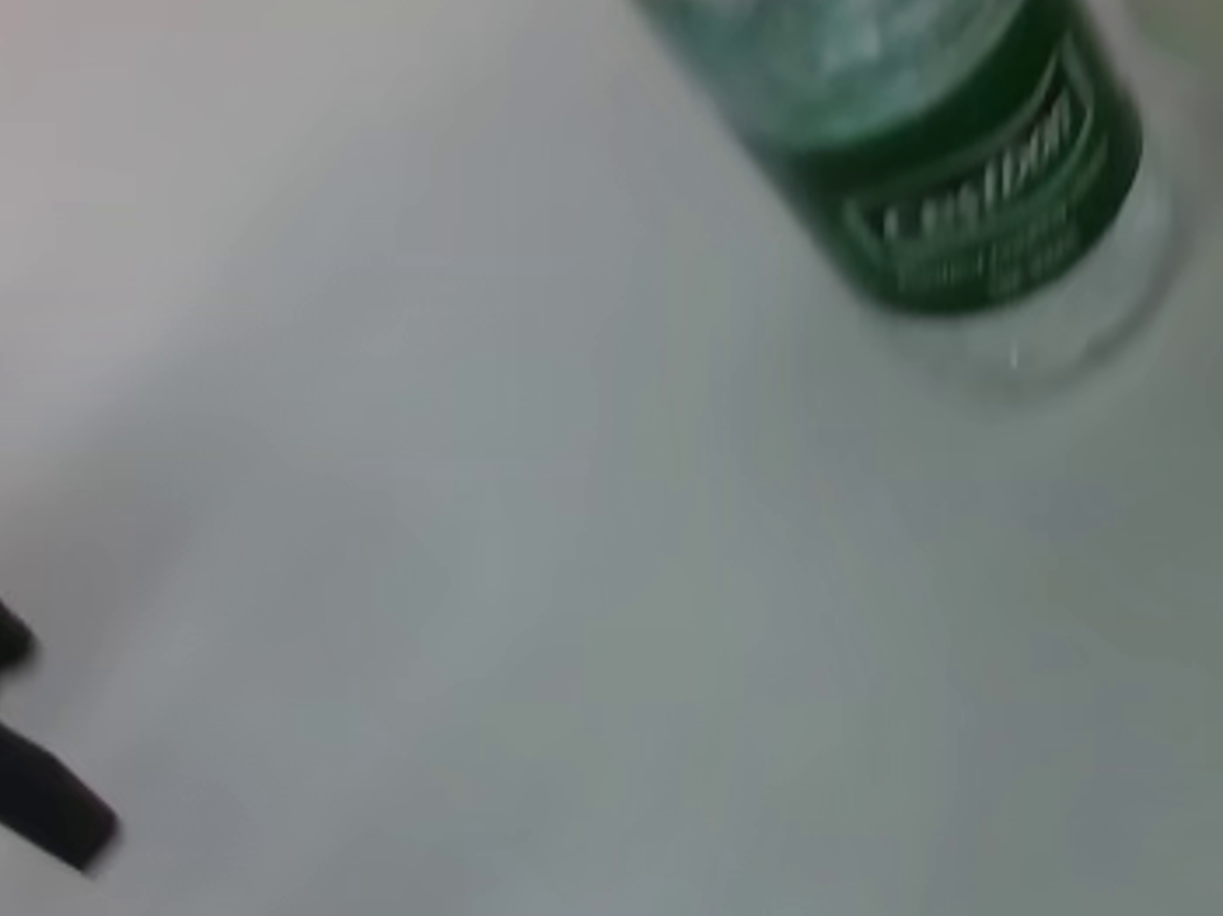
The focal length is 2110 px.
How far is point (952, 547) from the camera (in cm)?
37.5
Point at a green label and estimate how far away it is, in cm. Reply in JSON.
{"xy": [966, 208], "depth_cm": 32.9}
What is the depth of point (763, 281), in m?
0.416
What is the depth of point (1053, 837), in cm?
34.5
